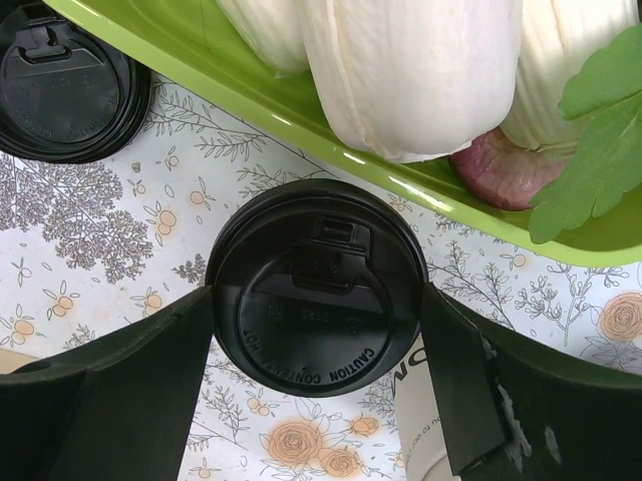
how far is the green plastic tray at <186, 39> away from the gripper tips
6.6 inches
State the distance between the gripper fingertips and the lid at <317, 275>.
0.6 inches
